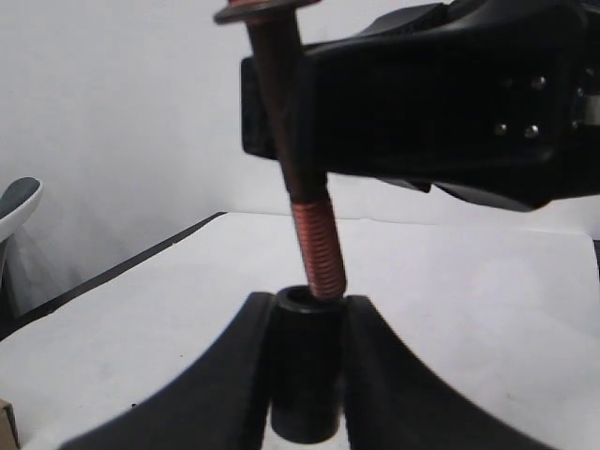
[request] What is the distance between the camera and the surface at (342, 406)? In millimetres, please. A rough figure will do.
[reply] 112 mm
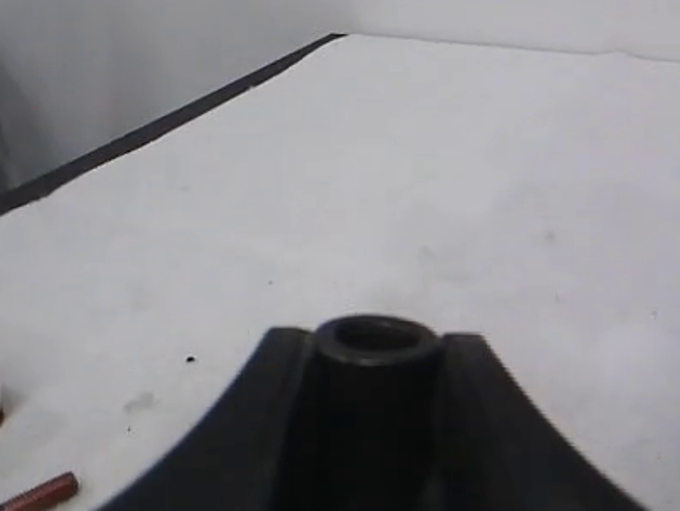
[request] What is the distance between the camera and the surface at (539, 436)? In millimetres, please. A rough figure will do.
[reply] 90 mm
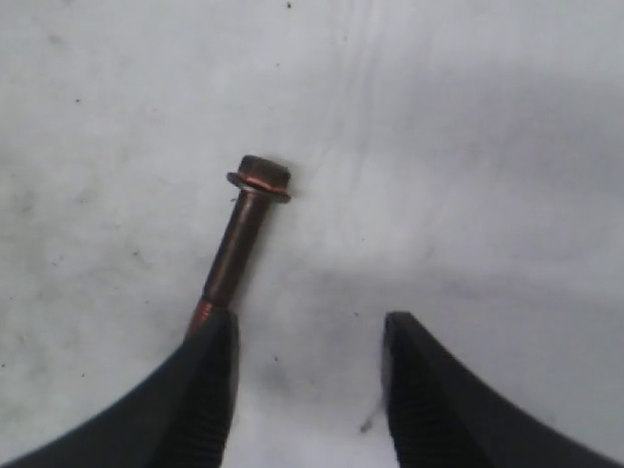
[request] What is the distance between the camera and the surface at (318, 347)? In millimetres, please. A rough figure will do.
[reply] 169 mm
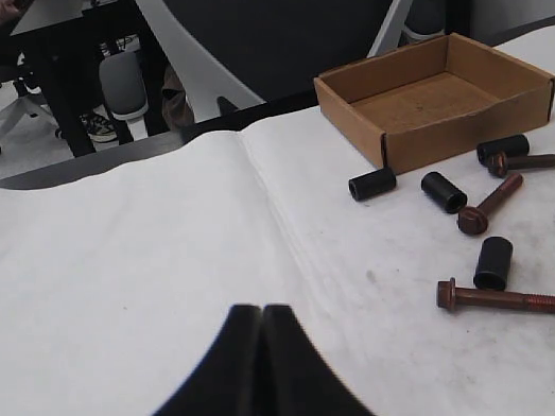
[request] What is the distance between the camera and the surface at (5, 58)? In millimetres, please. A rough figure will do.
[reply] 2046 mm
